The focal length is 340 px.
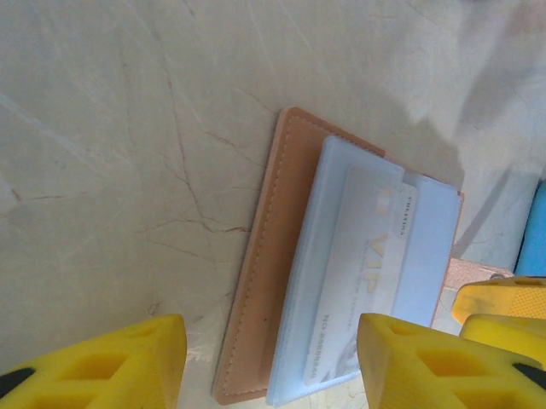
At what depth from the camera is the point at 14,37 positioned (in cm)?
6.7

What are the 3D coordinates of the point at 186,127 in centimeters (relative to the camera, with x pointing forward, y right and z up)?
(9.3, -2.3, 2.2)

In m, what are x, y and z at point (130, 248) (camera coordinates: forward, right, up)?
(0.088, -0.037, -0.011)

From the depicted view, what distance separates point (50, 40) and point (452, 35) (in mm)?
192

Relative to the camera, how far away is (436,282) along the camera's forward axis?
19.2cm

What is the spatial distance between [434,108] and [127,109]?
162mm

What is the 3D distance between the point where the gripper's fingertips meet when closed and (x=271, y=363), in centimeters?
4.1

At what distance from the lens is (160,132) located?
0.09 m

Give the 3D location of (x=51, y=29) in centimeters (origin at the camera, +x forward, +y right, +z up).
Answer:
(7.0, -4.6, 3.7)

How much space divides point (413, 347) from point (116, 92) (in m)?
0.09

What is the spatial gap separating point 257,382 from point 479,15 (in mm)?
232

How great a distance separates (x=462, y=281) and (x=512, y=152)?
0.13 m

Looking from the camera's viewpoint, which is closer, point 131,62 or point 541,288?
point 131,62

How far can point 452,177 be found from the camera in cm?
20.9

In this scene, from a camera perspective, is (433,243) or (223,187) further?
(433,243)

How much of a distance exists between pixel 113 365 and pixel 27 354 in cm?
2.4

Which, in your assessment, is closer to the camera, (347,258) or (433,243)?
(347,258)

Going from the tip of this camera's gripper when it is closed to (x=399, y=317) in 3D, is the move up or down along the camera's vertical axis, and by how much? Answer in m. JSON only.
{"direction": "down", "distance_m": 0.021}

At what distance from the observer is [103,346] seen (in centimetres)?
7.2

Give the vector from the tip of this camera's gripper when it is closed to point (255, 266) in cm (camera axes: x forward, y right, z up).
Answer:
(2.1, -0.5, 1.5)

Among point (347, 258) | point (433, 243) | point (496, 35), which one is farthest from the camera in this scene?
point (496, 35)

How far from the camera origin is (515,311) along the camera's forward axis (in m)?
0.14

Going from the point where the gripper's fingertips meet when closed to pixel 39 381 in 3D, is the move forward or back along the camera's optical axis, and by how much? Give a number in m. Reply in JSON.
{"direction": "back", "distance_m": 0.034}

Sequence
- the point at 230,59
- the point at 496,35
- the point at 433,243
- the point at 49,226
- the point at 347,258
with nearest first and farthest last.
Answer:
the point at 49,226
the point at 230,59
the point at 347,258
the point at 433,243
the point at 496,35

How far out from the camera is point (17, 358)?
0.249 feet

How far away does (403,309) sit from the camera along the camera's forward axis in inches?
6.73

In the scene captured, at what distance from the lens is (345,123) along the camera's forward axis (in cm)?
13.5
